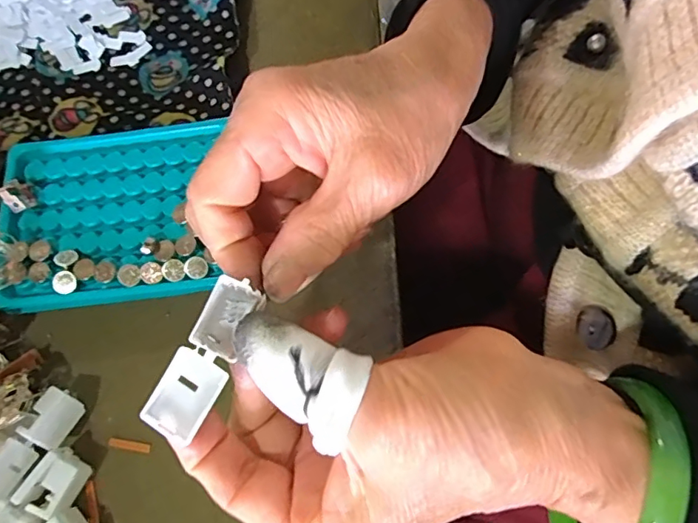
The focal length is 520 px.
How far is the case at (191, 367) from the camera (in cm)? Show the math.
Edges: (249, 282), (160, 434)
True size ≈ 6.1 cm
Size in the image = √((249 - 160)² + (434 - 282)²) = 176 px
Distance = focal length · true size / size in the image = 520 · 6.1 / 176 = 18.0 cm
